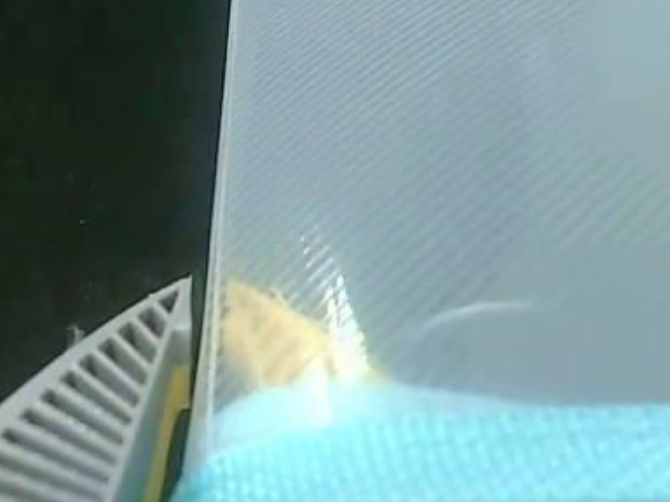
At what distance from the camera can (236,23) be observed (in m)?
0.212

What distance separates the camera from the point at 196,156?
20.8 centimetres

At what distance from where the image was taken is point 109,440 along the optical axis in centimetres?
9.8

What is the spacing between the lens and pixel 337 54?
209mm

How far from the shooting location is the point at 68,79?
0.212 metres

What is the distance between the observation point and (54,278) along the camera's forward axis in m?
0.205

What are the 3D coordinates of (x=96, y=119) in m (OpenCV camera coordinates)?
(-0.065, -0.036, 0.211)

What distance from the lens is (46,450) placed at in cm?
9.4

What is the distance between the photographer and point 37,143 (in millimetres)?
209

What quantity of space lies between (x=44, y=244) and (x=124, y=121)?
39mm

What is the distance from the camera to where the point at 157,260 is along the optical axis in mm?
208

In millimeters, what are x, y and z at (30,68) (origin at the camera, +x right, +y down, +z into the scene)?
(-84, -50, 212)

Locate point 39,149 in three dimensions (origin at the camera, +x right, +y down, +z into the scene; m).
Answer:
(-0.080, -0.027, 0.209)
